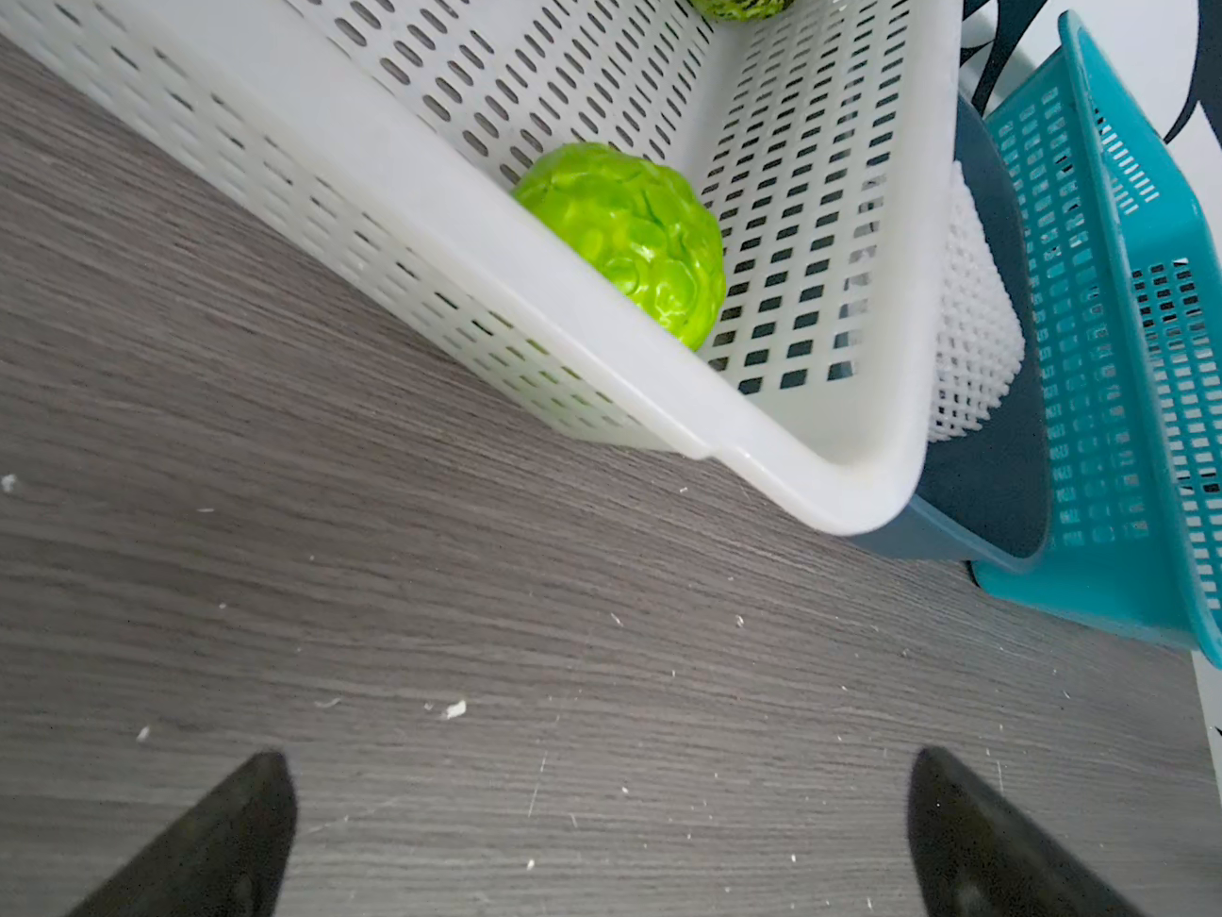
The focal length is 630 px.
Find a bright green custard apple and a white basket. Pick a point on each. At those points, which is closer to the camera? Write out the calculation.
Bright green custard apple: at (612, 202), depth: about 16.4 cm
White basket: at (367, 9), depth: about 20.9 cm
Compare the depths: 16.4 < 20.9
Answer: bright green custard apple
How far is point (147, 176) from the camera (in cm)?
16.2
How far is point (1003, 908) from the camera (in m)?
0.074
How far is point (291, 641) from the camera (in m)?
0.157
